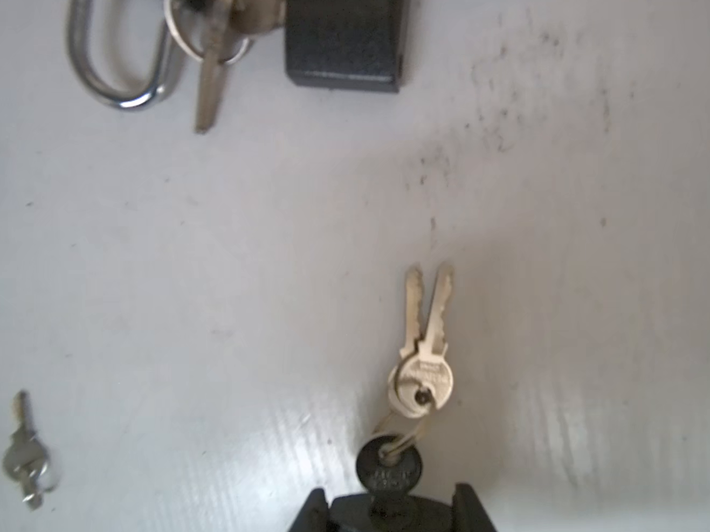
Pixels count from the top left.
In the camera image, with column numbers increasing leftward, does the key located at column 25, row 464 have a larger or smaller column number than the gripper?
Larger
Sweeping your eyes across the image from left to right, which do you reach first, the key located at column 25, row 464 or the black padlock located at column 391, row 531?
The key
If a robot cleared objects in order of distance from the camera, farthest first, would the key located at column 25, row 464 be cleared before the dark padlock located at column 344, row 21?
Yes
